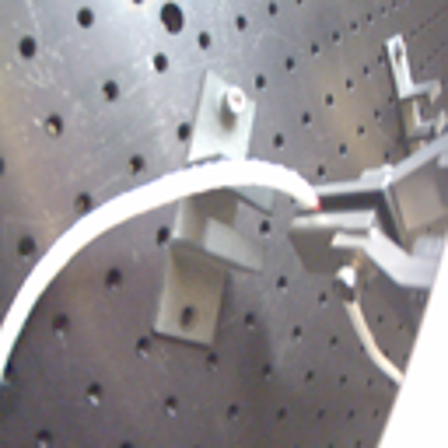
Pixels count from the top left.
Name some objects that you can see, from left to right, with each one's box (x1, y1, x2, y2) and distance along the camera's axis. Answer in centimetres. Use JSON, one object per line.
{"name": "gray metal bracket", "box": [154, 74, 273, 346], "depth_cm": 12.6}
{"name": "gray metal bracket", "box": [385, 35, 448, 150], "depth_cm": 27.1}

